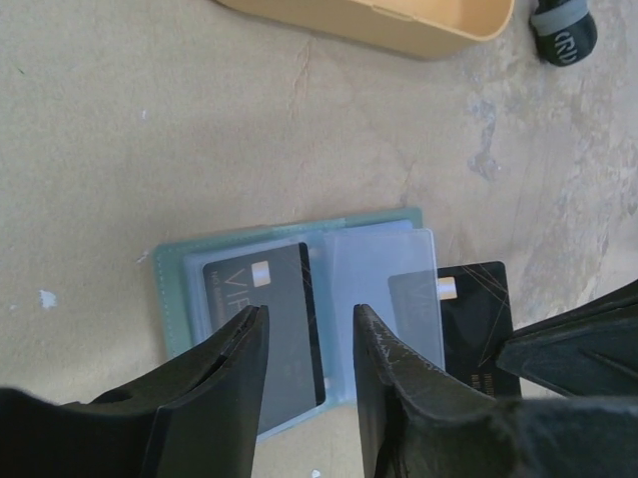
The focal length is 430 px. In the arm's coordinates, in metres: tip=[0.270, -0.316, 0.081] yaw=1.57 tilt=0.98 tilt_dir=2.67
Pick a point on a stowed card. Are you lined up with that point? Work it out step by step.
Stowed card: pixel (261, 278)
Spot straight below the gripper: (233, 294)
Gap right in the picture ~ 0.008 m
Gap up in the picture ~ 0.009 m
Picture right, in the arm's axes = (cos(yaw), sin(yaw)) = (cos(1.57), sin(1.57)) = (0.001, 1.000)
Picture up, in the arm's axes = (-sin(yaw), cos(yaw)) = (-1.000, 0.001)
Move = gap right * picture right + gap up * picture up = 0.008 * (0.001, 1.000) + 0.009 * (-1.000, 0.001) = (-0.009, 0.008) m
New position = tip + move = (0.270, -0.316) + (-0.009, 0.008) = (0.261, -0.308) m
Length of the move = sqrt((-0.009)**2 + 0.008**2) = 0.012 m
Lined up (within 0.02 m)? 0.012 < 0.02, so yes
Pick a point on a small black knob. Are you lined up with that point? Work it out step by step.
Small black knob: pixel (563, 23)
Spot straight below the gripper: (233, 294)
Gap right in the picture ~ 0.230 m
Gap up in the picture ~ 0.183 m
Picture right, in the arm's axes = (cos(yaw), sin(yaw)) = (cos(1.57), sin(1.57)) = (0.001, 1.000)
Picture up, in the arm's axes = (-sin(yaw), cos(yaw)) = (-1.000, 0.001)
Move = gap right * picture right + gap up * picture up = 0.230 * (0.001, 1.000) + 0.183 * (-1.000, 0.001) = (-0.183, 0.230) m
New position = tip + move = (0.270, -0.316) + (-0.183, 0.230) = (0.087, -0.086) m
Length of the move = sqrt((-0.183)**2 + 0.230**2) = 0.294 m
Lined up (within 0.02 m)? 0.294 >= 0.02, so no
